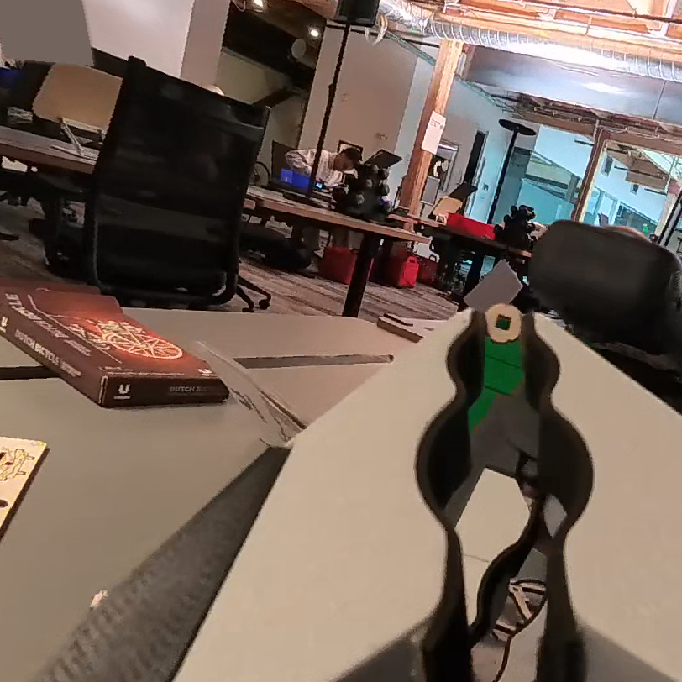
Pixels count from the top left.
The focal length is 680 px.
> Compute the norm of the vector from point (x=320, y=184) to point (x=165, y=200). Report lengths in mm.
Approximately 2144 millimetres.
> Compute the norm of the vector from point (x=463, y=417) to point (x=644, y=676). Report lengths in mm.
Approximately 48 millimetres.
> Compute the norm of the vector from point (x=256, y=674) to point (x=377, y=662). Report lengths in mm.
Approximately 12 millimetres.
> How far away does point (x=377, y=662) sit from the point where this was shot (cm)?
Approximately 6.6 centimetres.
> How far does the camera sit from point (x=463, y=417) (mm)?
Approximately 101 millimetres.
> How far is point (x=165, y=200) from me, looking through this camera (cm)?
Approximately 231.5 centimetres.
